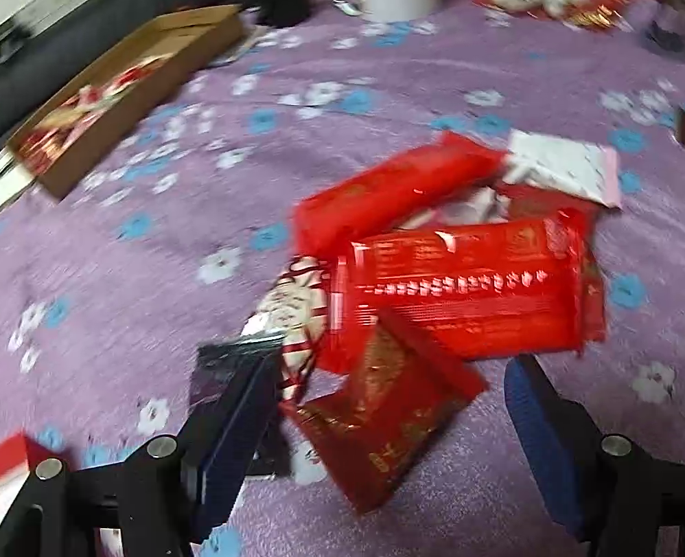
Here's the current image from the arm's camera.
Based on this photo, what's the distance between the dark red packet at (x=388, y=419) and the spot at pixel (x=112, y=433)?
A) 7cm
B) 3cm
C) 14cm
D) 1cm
C
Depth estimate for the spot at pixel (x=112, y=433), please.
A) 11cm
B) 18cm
B
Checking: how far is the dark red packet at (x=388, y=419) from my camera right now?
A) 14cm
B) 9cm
A
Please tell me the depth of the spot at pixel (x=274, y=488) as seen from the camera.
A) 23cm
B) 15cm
B
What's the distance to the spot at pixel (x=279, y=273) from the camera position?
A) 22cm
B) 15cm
A
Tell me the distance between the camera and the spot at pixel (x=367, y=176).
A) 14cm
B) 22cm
B
